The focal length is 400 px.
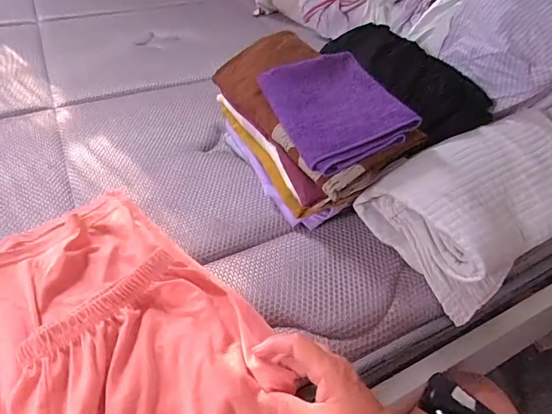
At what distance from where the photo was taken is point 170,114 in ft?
2.280

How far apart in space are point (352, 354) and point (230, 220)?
226mm

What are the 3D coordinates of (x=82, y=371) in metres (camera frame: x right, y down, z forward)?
(-0.163, 0.139, 0.344)

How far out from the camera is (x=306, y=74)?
0.496 m

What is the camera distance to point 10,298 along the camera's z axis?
41.6cm

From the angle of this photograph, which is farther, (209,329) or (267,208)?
(267,208)

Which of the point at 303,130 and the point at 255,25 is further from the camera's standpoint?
the point at 255,25

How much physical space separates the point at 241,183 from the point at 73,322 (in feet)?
0.921

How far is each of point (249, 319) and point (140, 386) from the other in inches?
4.52

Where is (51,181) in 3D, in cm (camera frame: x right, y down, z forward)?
(-31.7, -3.7, 57.8)

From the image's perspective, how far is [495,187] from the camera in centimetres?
44.3

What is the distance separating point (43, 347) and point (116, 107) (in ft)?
1.535

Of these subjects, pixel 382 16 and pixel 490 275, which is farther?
pixel 382 16

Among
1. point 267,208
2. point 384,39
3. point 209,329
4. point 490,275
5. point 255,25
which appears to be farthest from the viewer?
point 255,25

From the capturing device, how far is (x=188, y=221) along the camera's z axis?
52.1 centimetres

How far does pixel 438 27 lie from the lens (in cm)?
55.5

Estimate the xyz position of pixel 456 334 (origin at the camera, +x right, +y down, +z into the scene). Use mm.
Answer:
(199, 140, 431)

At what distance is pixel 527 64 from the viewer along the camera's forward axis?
0.467 m

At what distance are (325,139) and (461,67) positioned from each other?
241 mm

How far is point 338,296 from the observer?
44.0cm

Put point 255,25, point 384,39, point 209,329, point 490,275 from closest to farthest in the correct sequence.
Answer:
point 209,329 < point 490,275 < point 384,39 < point 255,25

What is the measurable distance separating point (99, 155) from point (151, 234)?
203 mm

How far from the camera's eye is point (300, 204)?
0.484 meters
